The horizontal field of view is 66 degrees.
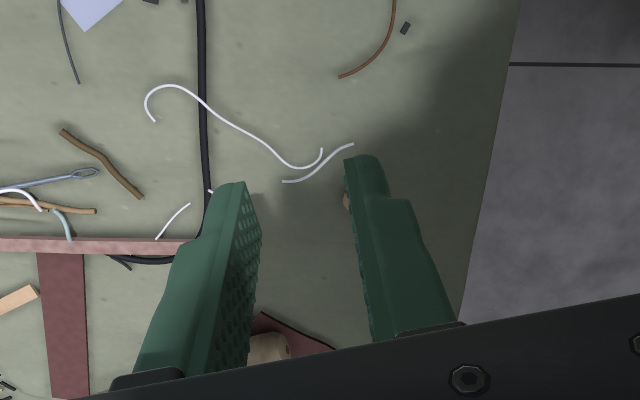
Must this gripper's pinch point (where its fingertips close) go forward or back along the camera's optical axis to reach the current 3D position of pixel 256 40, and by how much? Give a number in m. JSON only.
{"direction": "forward", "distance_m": 0.043}

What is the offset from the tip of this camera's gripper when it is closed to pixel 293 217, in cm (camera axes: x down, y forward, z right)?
(0.9, 8.3, -0.7)

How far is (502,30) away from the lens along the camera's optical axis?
0.196 meters

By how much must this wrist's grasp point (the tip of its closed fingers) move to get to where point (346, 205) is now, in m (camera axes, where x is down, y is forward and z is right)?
(0.003, 0.077, 0.018)

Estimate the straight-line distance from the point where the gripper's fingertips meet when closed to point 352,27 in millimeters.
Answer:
80

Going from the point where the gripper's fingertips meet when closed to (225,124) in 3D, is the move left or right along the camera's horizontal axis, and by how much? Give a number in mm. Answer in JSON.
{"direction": "left", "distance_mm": 35}

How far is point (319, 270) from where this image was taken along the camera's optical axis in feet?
0.825

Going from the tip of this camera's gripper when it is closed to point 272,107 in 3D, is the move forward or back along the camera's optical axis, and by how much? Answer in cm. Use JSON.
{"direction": "forward", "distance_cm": 5.6}

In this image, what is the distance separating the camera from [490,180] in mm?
1040

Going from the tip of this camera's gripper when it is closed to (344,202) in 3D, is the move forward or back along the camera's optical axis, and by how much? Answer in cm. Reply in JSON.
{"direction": "forward", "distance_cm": 7.6}

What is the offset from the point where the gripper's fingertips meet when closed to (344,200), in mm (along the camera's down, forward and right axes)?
(1, 76, 17)

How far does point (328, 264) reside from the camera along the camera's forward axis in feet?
0.820

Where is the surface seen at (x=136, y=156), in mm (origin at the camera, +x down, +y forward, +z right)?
(-19, 216, -80)

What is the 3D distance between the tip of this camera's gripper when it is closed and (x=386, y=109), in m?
0.077

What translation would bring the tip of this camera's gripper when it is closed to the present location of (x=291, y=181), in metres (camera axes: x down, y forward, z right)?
(-0.008, 0.073, -0.007)

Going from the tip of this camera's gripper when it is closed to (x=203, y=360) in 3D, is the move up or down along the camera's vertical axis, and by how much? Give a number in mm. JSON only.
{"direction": "down", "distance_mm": 29}

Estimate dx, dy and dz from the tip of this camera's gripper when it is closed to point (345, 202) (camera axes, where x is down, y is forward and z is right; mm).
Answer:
(2, 76, 18)
